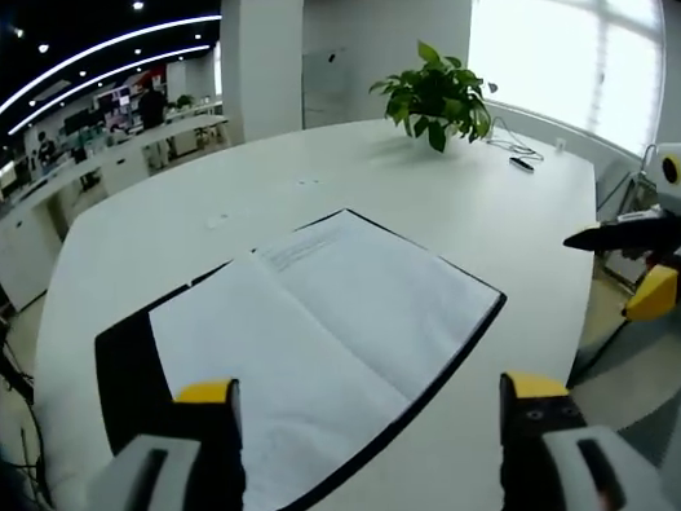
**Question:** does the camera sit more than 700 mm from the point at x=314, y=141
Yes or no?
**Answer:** Yes

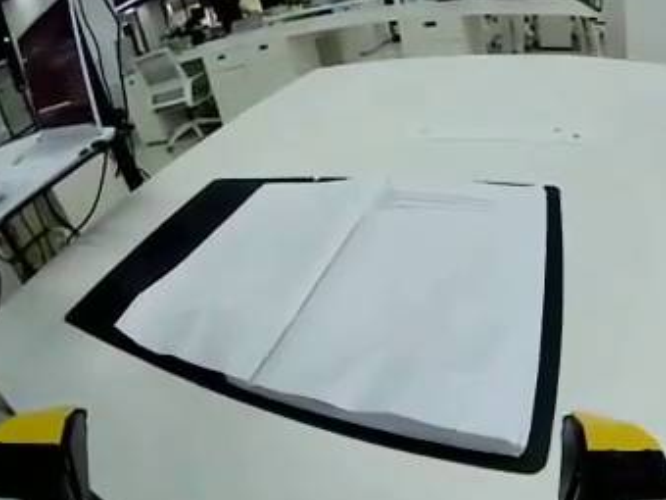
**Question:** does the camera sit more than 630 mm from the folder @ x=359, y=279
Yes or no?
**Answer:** No

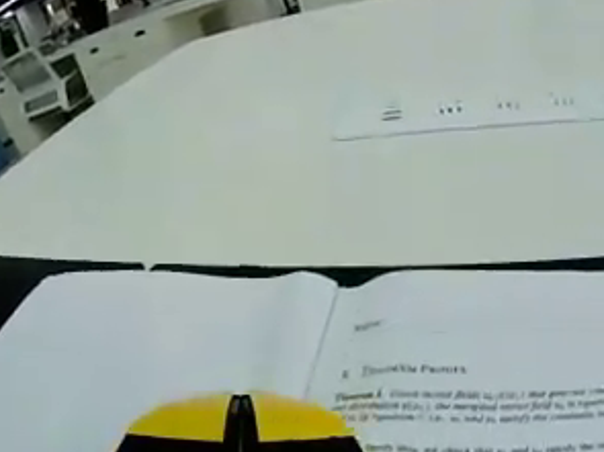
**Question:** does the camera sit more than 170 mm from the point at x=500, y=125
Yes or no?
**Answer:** Yes

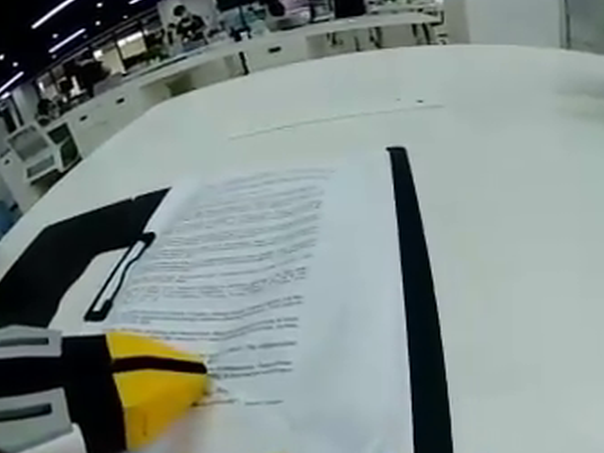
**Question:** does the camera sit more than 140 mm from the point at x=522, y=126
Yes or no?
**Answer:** Yes

